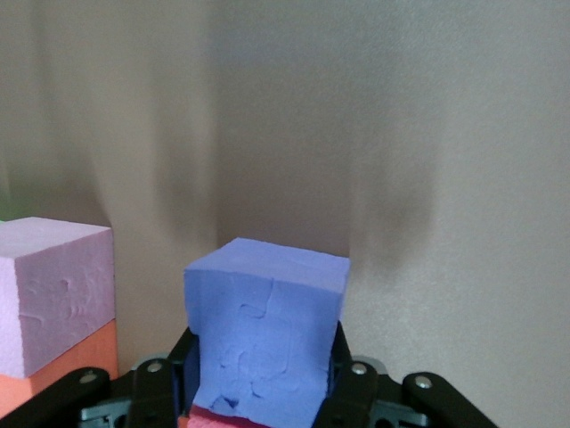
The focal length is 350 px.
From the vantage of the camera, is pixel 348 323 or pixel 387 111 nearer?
pixel 387 111

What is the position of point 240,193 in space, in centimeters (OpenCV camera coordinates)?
(-2.5, -1.3, 18.4)

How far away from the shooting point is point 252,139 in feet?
0.580

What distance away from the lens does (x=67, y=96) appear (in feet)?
0.635

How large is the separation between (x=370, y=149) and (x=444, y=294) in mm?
81

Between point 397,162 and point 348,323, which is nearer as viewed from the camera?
point 397,162

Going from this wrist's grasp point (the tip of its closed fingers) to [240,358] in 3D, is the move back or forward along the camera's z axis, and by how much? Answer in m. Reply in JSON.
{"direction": "back", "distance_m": 0.032}

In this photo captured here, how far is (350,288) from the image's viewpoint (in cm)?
18.1

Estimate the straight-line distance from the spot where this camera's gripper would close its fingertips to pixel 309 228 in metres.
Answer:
0.063

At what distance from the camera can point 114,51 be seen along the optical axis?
18.3cm

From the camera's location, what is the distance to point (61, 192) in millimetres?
206

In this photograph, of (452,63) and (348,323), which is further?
(348,323)

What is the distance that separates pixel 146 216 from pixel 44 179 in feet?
0.230

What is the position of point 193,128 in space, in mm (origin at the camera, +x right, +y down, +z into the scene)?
(-50, -47, 182)

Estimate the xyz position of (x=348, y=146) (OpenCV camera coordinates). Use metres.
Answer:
(0.030, -0.035, 0.168)

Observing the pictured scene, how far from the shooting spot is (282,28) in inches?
6.45

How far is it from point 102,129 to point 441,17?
0.593 ft

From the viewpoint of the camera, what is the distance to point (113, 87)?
18.7 cm

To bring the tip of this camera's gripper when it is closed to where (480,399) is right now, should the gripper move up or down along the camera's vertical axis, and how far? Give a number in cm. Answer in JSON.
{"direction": "down", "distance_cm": 3.2}

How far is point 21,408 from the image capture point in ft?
0.303

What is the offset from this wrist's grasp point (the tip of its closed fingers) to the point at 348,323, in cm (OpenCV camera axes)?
(4.3, -0.6, 2.1)

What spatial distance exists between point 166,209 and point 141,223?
20mm

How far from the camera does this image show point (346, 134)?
0.167 m

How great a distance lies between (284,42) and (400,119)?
0.066 meters

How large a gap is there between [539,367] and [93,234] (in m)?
0.243
